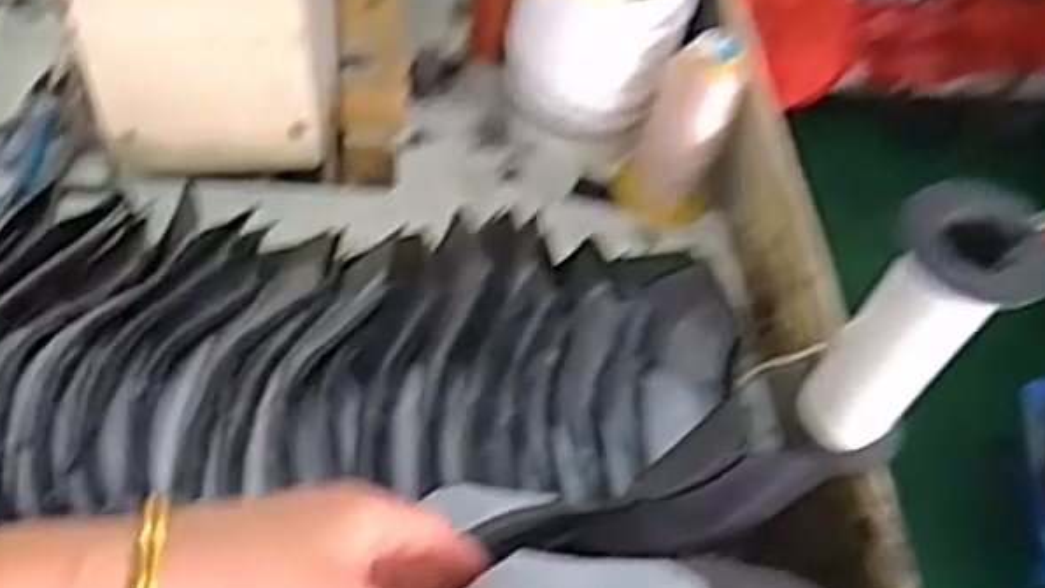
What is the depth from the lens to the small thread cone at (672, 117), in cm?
70.7
